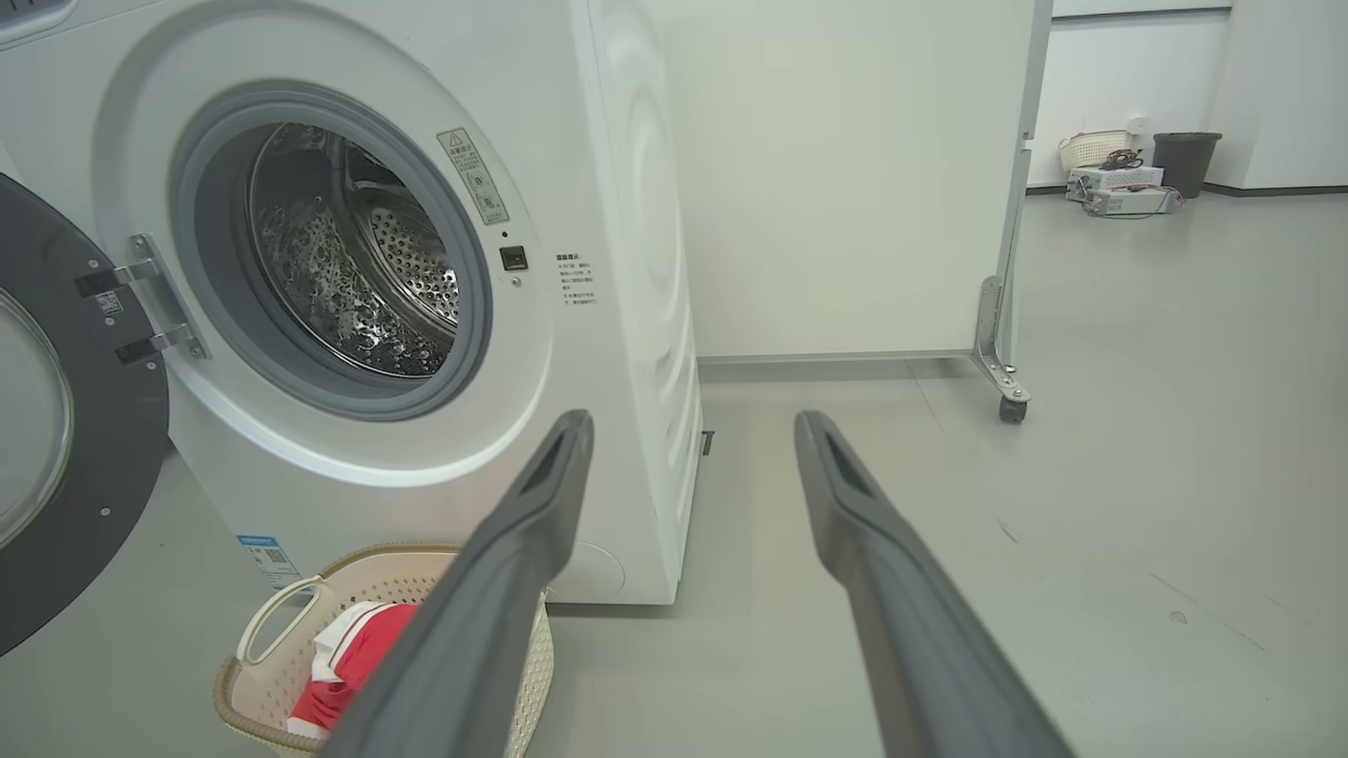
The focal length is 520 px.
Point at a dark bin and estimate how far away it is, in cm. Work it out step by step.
Position in the image: (1184, 163)
Edge pixels: (1152, 162), (1207, 166)
Span in pixels = √((1207 − 1152)² + (166 − 162)²) = 55 px
Physical span ≈ 28.4 cm
Depth = focal length × physical span ÷ span in pixels = 520 × 28.4 ÷ 55 = 268.5 cm
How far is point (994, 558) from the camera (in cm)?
70.9
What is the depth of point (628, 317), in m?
0.49
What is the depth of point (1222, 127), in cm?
277.3
